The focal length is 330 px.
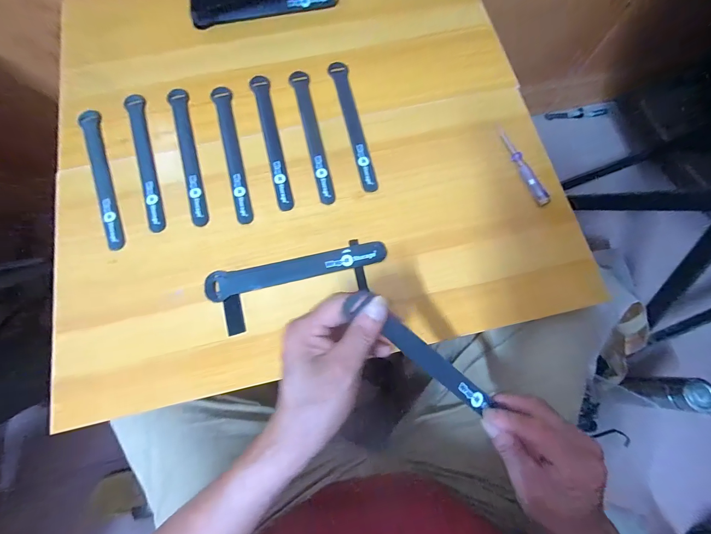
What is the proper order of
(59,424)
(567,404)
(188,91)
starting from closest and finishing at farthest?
1. (59,424)
2. (567,404)
3. (188,91)

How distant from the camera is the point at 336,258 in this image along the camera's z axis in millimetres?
371

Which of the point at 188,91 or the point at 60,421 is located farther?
the point at 188,91

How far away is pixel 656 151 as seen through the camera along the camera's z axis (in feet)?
2.768

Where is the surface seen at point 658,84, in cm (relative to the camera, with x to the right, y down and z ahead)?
(70.3, -42.4, 76.4)

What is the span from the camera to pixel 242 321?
35.6 cm

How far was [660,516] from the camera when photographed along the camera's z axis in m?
0.750

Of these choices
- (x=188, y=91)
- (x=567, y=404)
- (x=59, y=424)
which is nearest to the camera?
(x=59, y=424)

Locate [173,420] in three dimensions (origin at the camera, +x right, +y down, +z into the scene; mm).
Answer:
(-203, 171, 367)

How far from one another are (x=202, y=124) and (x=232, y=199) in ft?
0.388

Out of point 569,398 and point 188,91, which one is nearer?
point 569,398

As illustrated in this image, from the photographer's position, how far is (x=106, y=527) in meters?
0.811

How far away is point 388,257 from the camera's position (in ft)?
1.237

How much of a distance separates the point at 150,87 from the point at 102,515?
988 mm

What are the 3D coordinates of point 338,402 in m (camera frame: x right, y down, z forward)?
(-0.012, 0.096, 0.233)

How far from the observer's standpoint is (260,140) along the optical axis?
416 mm

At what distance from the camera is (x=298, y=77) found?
0.438m

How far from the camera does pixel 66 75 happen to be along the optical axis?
0.435 meters

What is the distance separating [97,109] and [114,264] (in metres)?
0.219

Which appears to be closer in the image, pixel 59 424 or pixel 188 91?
pixel 59 424

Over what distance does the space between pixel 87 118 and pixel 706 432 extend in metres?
1.365

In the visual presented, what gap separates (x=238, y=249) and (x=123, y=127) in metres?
0.233

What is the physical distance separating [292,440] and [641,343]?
756mm
